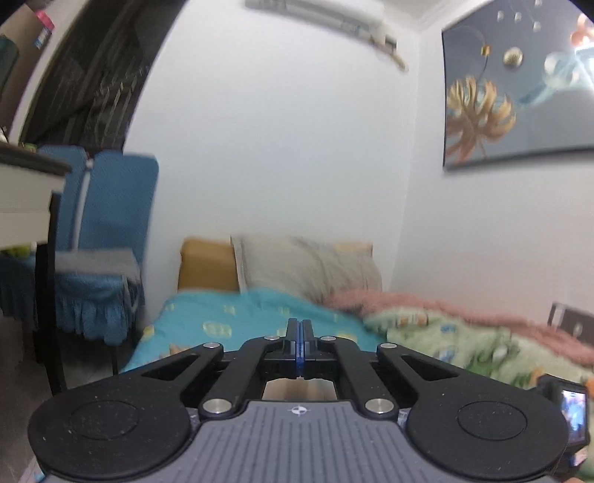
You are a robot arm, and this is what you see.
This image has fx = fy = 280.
Query: Point (x=281, y=206) is how far from the camera? Round it.
Result: 1.28 m
Query: So how far away from us is point (x=461, y=391) in this picture? Round it.
Result: 0.06 m
Query: Give me the depth of point (x=489, y=88). Round it.
Result: 0.84 m
